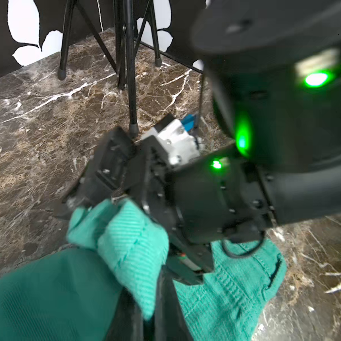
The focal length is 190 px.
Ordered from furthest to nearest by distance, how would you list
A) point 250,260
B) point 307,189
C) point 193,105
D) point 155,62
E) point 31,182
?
1. point 155,62
2. point 193,105
3. point 31,182
4. point 250,260
5. point 307,189

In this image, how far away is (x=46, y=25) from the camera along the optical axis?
445 millimetres

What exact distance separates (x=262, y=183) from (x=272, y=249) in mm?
188

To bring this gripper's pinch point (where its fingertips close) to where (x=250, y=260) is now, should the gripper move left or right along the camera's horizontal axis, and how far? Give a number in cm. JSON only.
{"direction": "right", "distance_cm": 10.2}

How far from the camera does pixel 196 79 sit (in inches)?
19.71

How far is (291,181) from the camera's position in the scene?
97 millimetres

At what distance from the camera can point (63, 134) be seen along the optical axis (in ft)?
1.096

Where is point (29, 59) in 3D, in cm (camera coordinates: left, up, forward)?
(35.6, 26.2, 44.3)

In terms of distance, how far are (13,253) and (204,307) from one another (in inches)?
9.35

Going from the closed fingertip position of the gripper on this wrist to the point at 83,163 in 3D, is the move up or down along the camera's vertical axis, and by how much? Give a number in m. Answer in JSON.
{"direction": "up", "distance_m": 0.059}

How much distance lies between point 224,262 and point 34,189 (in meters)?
0.281

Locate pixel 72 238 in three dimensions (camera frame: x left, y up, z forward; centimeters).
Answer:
(5.4, -3.5, 10.1)

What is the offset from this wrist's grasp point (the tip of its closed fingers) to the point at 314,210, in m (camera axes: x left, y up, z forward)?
(-0.079, 0.030, 0.005)

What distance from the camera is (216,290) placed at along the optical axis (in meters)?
0.223

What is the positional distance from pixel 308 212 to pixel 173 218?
6.9cm

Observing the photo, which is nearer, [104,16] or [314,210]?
[314,210]

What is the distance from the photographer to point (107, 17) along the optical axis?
57.8cm

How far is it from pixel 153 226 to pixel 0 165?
32.5 cm

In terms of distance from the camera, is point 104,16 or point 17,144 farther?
point 104,16

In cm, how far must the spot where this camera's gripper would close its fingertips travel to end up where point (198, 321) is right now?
15.4

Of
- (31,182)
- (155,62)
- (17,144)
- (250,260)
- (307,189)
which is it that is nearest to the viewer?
(307,189)

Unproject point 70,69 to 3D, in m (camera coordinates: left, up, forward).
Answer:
(0.245, 0.232, 0.441)

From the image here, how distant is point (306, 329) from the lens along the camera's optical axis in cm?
24.7

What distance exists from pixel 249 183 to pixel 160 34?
647mm

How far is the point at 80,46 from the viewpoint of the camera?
504 mm

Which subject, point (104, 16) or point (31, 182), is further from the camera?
point (104, 16)

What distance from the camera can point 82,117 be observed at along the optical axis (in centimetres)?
36.4
